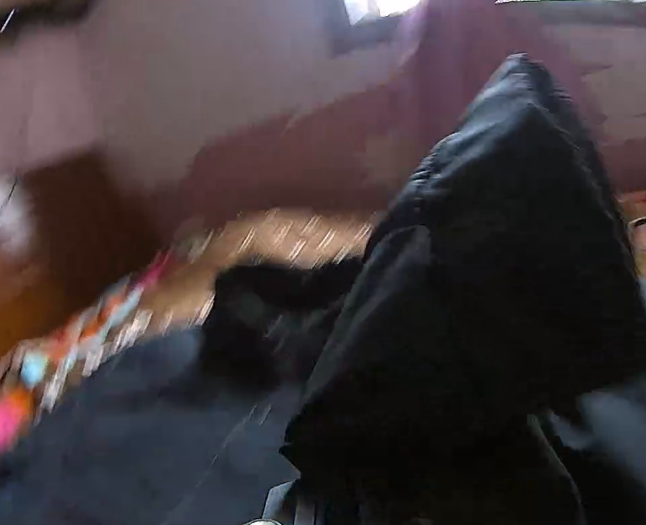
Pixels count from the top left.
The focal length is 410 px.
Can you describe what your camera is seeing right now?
Dark fabric, part of it raised into a pointed fold, fills much of a slightly blurred view, with a tan woven-looking surface, some multicoloured material and a pinkish wall behind it.
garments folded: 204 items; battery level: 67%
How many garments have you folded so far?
I have folded 204 garments so far.
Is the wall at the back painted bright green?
No, it's pinkish.
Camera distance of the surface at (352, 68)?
about 1.009 m
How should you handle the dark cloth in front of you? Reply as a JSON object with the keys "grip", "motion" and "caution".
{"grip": "pinch a raised fold of the cloth gently but firmly", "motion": "lift slowly and let the rest hang freely", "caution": "avoid snagging or dragging other fabric along with it"}
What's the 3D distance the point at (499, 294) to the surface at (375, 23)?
about 1.087 m
